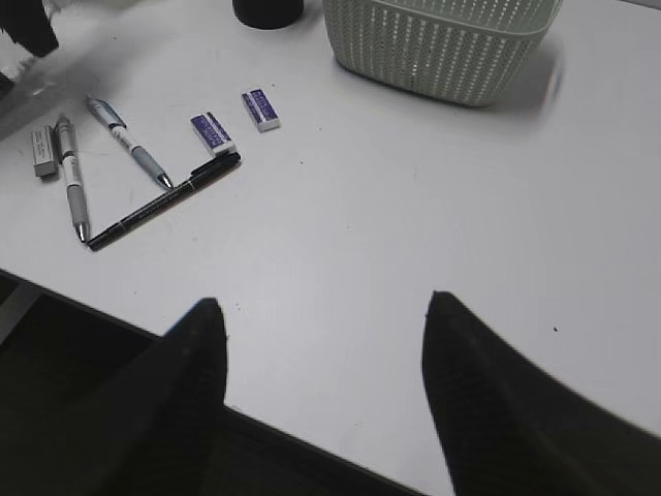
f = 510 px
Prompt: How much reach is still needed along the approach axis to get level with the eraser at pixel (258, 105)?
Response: 36.9 cm

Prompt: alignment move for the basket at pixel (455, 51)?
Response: 11.5 cm to the right / 3.2 cm up

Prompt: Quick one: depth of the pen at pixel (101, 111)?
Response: 45.6 cm

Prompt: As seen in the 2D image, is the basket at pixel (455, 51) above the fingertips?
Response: yes

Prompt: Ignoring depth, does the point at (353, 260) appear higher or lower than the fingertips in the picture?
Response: higher

